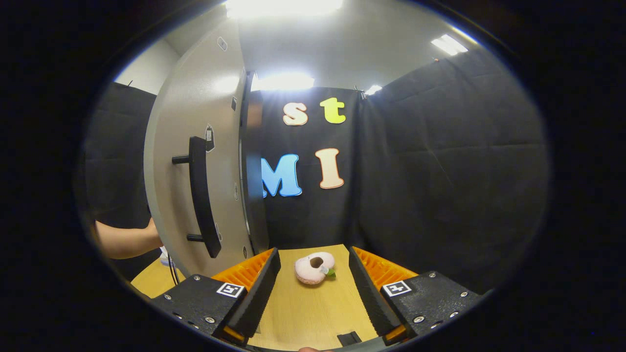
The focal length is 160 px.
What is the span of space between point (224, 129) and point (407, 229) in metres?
0.95

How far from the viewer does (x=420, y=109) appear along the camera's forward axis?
673mm

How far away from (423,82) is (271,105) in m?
1.17

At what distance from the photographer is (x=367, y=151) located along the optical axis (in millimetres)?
1099

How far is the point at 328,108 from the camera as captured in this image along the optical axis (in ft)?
4.02

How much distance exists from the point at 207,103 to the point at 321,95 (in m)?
1.33

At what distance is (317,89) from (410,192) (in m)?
1.27

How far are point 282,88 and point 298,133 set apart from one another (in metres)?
0.59

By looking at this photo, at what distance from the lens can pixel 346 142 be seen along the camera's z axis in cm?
117.5

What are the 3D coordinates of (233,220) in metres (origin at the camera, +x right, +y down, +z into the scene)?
(-0.176, 0.101, 0.300)

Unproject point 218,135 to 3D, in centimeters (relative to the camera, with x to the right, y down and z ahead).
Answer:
(-17.4, -9.1, 23.8)

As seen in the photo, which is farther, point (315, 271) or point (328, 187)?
point (328, 187)

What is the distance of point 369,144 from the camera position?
3.573 ft

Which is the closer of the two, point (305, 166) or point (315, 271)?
point (315, 271)

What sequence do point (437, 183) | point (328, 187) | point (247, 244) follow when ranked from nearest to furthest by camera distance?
point (247, 244), point (437, 183), point (328, 187)

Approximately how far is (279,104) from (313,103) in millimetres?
294

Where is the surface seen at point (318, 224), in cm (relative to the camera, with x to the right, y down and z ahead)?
(3.0, 35.5, 105.4)

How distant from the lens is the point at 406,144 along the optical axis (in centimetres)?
79.1

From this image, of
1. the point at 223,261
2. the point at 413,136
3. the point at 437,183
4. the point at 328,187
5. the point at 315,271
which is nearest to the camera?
the point at 223,261

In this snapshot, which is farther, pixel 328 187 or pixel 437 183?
pixel 328 187

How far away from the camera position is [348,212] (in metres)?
1.09

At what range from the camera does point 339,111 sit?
4.048 feet

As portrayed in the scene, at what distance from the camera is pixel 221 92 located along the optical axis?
0.707 feet
